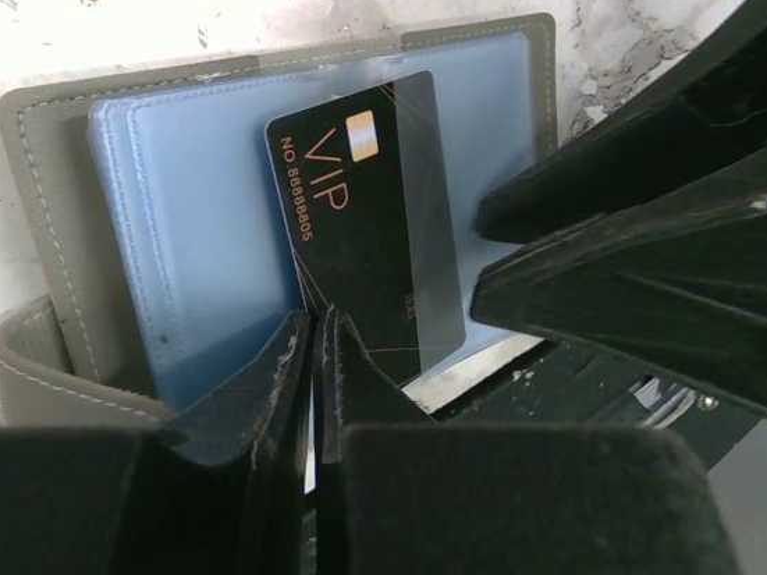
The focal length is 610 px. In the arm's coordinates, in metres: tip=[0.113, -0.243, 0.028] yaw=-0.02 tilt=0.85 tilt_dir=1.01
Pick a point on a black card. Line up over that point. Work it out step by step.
Black card: at (336, 142)
Going straight down, the gripper lands at: (284, 306)
Error right in the image ≈ 0.004 m
Error up in the image ≈ 0.044 m
Image right, in the arm's axes = (cos(yaw), sin(yaw)) = (cos(-0.02), sin(-0.02)) = (1.000, -0.020)
Image up, in the arm's axes = (-sin(yaw), cos(yaw)) = (0.020, 1.000)
Move = error right × image right + error up × image up = 0.004 × (1.000, -0.020) + 0.044 × (0.020, 1.000) = (0.005, 0.044) m
Target = tip + move = (0.113, -0.243) + (0.005, 0.044) = (0.118, -0.199) m
Length of the move = √(0.005² + 0.044²) = 0.044 m
Lined up before moving (within 0.02 m)? 0.044 ≥ 0.02, so no
